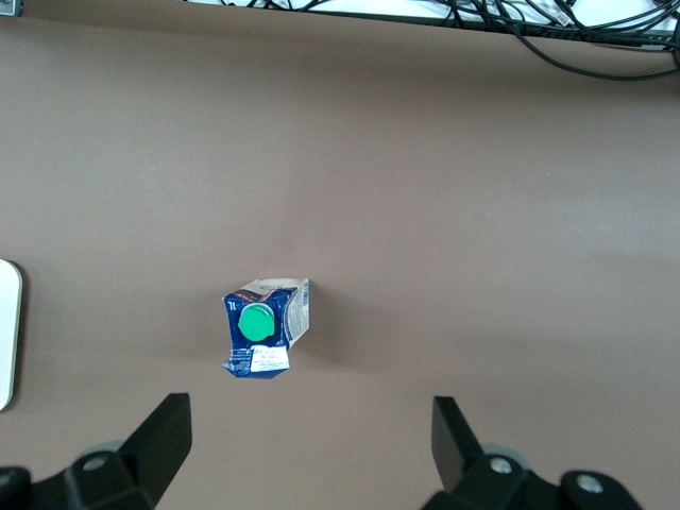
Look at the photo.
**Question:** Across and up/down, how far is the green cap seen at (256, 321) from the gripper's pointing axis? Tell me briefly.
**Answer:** Go 6.5 centimetres to the left and 2.2 centimetres down.

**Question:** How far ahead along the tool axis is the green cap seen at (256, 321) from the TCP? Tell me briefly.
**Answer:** 20.6 centimetres from the fingertips.

